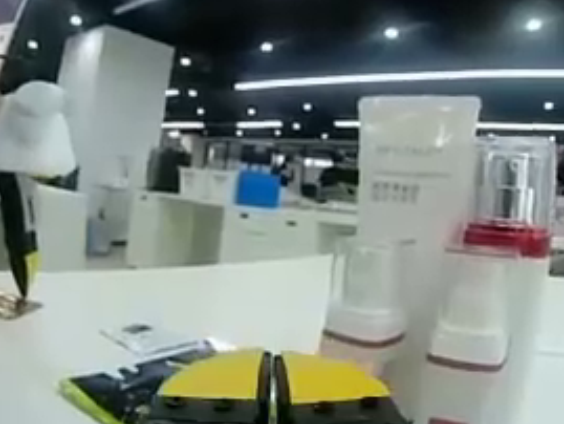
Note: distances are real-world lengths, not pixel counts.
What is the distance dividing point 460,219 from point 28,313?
36.2cm

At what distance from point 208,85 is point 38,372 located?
16.999ft

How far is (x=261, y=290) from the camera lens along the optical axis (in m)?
0.61

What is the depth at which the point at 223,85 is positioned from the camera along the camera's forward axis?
5.07 m

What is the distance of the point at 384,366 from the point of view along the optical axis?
16.2 centimetres

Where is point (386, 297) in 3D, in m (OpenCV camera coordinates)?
(0.041, 0.034, 0.168)

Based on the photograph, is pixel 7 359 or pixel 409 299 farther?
pixel 7 359

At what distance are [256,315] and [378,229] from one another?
0.32 meters

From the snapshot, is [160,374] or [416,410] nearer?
[416,410]

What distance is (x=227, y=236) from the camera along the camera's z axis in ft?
10.17

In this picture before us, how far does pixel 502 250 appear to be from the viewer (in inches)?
6.15

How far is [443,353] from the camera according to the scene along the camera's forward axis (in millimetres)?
145

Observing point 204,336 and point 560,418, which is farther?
point 204,336

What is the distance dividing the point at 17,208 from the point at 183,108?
500.2cm

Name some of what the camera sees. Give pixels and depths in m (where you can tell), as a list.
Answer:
- red band (506,238)
- white tube (411,217): 0.191 m

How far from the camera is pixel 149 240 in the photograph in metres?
3.36

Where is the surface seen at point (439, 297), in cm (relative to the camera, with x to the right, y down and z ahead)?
(6.8, 3.8, 18.3)

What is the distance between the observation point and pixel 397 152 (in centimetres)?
19.7
